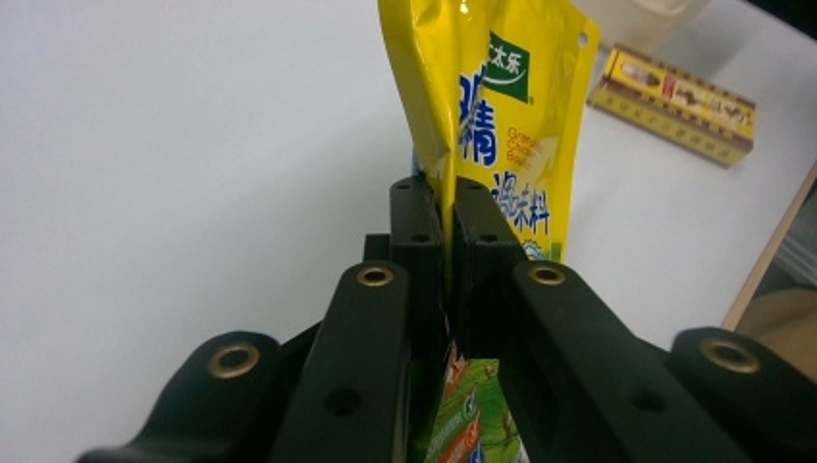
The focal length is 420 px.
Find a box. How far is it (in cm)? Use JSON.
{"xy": [690, 110], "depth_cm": 31.5}
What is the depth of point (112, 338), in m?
0.20
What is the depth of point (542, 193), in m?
0.16
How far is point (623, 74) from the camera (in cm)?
32.6
